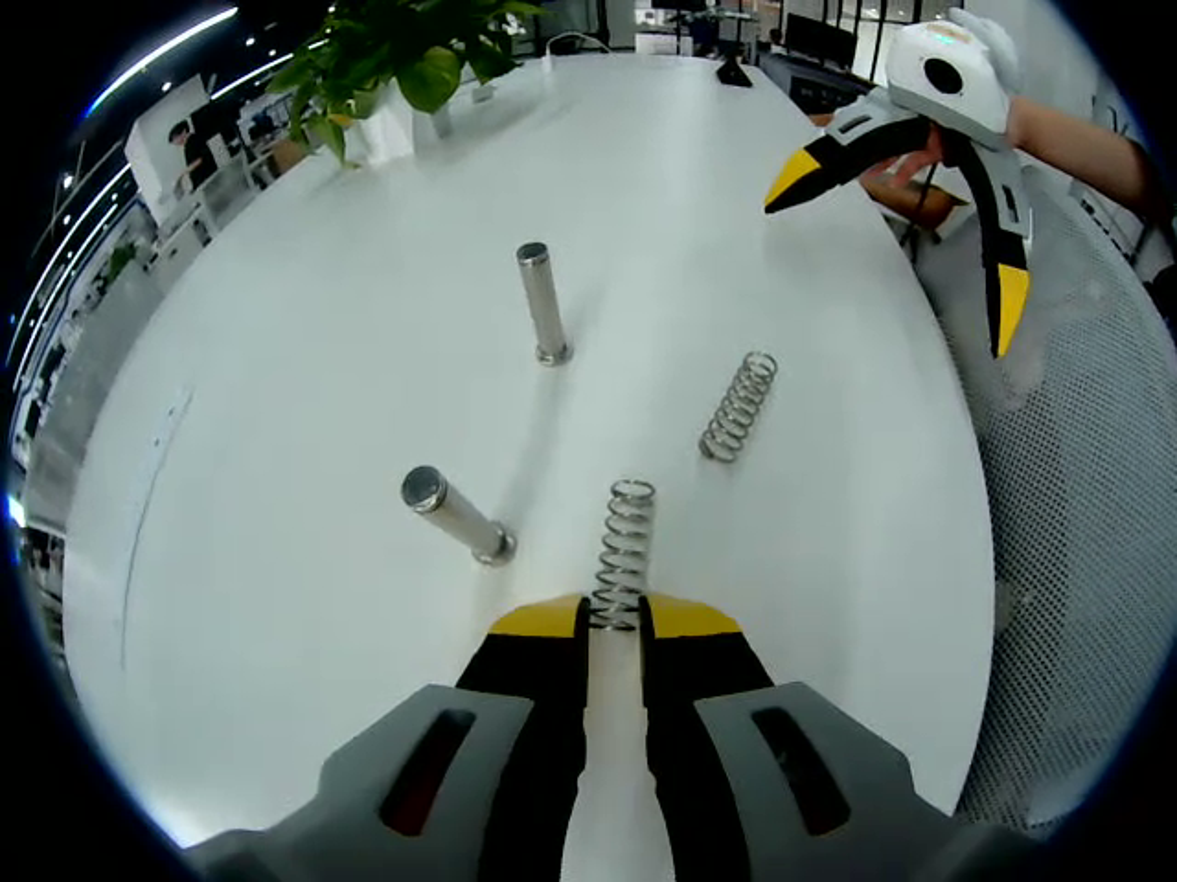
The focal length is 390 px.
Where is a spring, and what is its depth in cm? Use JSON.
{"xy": [624, 548], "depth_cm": 13.3}
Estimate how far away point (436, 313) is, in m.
0.201
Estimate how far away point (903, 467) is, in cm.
14.0
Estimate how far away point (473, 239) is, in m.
0.238
